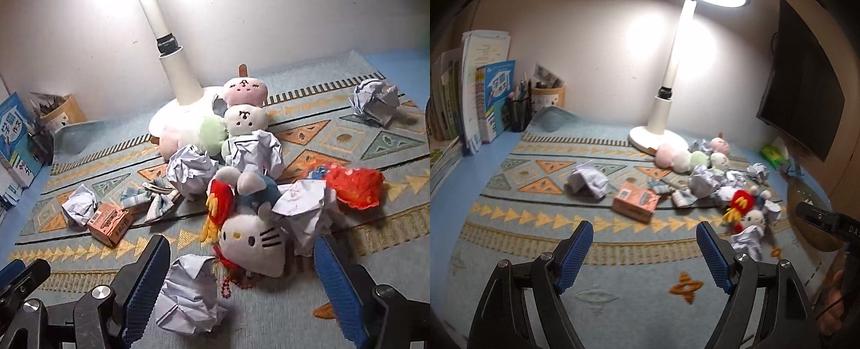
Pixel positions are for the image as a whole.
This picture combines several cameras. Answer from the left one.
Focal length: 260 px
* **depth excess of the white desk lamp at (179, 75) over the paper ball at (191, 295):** 10.1 inches.
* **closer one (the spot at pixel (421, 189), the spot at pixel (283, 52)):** The spot at pixel (421, 189).
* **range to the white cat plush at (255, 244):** 7.2 inches.
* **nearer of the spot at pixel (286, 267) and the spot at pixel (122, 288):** The spot at pixel (122, 288).
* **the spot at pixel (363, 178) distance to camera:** 8.0 inches.
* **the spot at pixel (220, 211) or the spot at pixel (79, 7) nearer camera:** The spot at pixel (220, 211).
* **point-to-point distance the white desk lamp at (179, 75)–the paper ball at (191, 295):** 14.2 inches.
